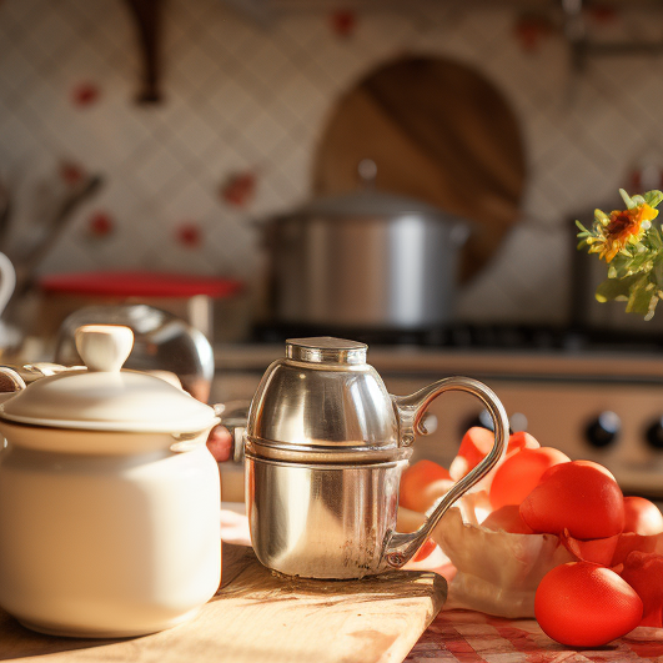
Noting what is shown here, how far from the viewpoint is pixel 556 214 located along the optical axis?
112 inches

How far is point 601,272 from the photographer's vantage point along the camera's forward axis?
2.58 meters

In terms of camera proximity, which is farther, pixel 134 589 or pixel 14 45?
pixel 14 45

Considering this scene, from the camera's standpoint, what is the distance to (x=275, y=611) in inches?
31.9

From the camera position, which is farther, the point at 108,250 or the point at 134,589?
the point at 108,250

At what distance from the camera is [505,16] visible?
9.39 feet

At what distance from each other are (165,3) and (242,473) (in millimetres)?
1937

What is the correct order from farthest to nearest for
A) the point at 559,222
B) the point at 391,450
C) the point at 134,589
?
the point at 559,222 → the point at 391,450 → the point at 134,589

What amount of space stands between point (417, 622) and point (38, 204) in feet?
7.90

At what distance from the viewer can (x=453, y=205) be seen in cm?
287

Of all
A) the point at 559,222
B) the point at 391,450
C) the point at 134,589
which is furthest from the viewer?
the point at 559,222

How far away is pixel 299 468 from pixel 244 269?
2.16 m

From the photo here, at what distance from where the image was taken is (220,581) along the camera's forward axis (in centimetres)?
85

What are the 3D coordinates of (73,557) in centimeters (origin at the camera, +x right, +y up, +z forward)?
(-14, -12, 72)

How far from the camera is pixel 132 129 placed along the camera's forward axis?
3012 millimetres

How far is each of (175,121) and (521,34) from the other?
78 centimetres

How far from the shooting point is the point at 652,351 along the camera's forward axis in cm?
233

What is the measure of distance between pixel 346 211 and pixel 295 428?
167 centimetres

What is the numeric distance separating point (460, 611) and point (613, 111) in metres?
2.06

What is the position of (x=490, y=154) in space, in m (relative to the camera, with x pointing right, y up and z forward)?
(0.34, 0.38, 2.87)

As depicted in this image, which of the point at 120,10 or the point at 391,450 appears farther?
the point at 120,10

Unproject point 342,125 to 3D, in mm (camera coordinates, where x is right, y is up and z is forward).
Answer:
(24, 448, 2916)

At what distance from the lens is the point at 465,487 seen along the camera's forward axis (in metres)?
0.86
